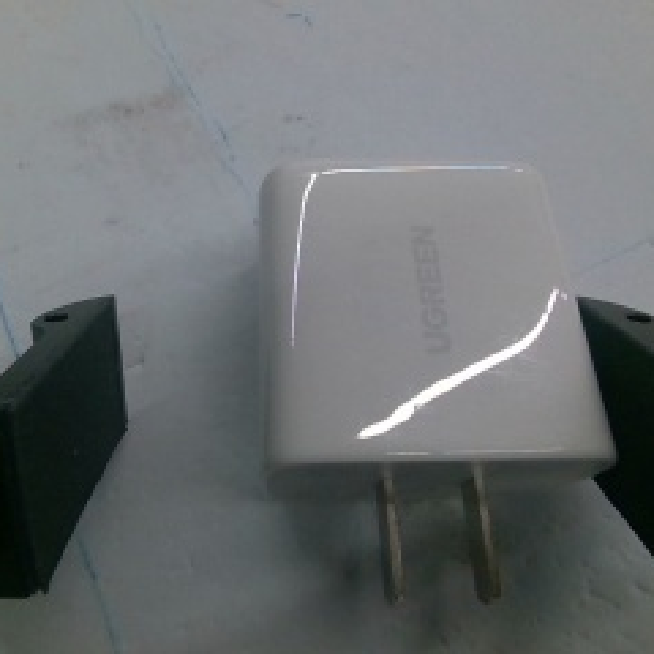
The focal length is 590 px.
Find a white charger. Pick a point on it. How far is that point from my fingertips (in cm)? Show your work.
Where the fingertips would meet: pixel (336, 366), depth ≈ 11.4 cm
White charger: pixel (431, 388), depth ≈ 7.9 cm
Forward = object depth − fingertip depth = 7.9 − 11.4 = -3.5 cm
Right of the fingertips ≈ 1.0 cm
Down from the fingertips ≈ 0.1 cm
Distance = √(forward² + right² + down²) = √((-3.5)² + 1.0² + 0.1²) = 3.6 cm
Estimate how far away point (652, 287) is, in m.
0.119
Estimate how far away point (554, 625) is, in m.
0.091
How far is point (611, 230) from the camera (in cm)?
12.5
